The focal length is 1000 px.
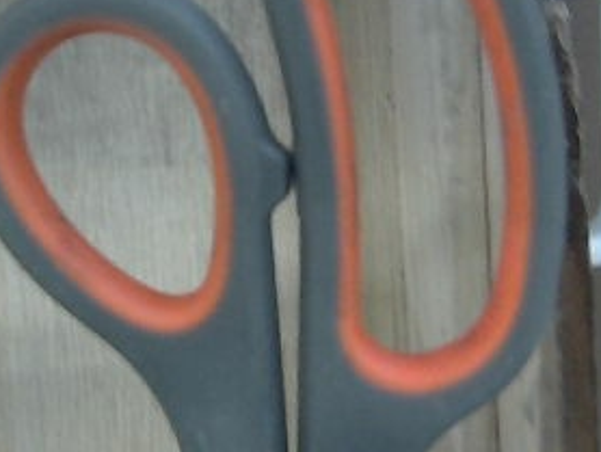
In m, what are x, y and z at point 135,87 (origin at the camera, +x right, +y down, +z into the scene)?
(-0.044, -0.037, 0.263)

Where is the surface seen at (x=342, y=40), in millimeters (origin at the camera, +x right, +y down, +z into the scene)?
(12, -51, 275)

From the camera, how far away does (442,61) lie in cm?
24.9

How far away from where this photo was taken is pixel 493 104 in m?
0.25

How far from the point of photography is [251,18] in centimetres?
26.7

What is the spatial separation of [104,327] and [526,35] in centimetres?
7.1

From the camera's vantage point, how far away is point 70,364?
270 millimetres

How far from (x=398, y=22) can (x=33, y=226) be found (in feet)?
0.52

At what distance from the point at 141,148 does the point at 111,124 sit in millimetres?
10

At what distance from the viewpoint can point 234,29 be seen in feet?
0.87

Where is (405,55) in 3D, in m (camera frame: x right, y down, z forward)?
(0.028, -0.046, 0.269)

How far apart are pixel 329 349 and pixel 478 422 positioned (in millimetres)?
143

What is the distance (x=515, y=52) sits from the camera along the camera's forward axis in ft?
0.46

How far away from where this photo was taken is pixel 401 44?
0.27 metres

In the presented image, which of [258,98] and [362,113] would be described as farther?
[362,113]

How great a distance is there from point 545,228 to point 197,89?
54mm

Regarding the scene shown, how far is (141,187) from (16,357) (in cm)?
5.6

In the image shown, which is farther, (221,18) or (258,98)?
(221,18)

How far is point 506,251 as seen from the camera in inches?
5.82

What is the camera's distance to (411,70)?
26.6cm

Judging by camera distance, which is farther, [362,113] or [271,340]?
[362,113]
